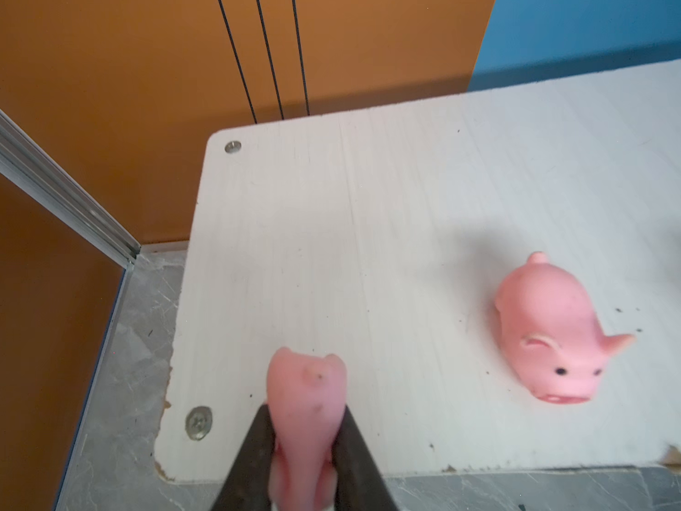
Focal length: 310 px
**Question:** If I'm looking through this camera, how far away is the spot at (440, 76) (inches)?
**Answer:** 15 in.

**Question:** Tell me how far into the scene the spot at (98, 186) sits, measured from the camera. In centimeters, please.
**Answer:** 47 cm.

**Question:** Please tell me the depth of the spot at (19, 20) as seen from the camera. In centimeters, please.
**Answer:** 27 cm.

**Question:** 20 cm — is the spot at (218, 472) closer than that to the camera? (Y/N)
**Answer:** Y.

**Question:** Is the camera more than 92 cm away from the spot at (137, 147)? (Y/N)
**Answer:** N.

